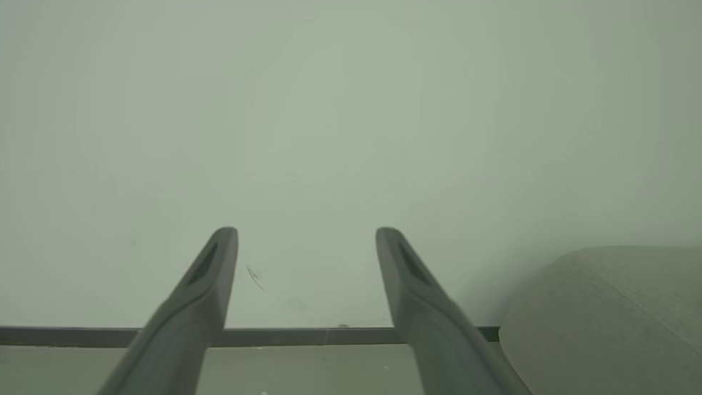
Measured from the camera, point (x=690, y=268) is 0.528 meters away.
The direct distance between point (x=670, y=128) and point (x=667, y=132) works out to 0.008 meters.
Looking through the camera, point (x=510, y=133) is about 0.563 meters away.
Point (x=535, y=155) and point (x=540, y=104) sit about 0.085 meters from each other.
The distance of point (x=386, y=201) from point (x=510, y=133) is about 0.214 meters.
